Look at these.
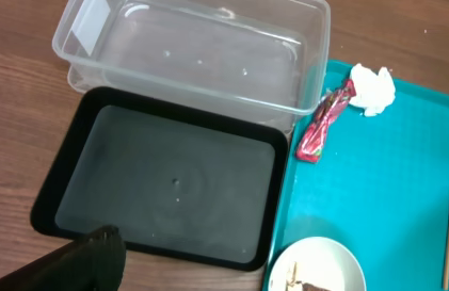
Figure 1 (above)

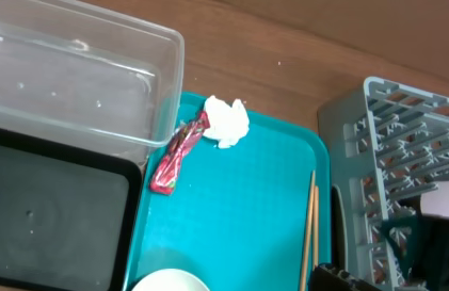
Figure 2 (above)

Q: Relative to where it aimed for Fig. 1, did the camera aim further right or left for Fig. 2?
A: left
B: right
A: B: right
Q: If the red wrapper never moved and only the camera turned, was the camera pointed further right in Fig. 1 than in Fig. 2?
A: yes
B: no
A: B: no
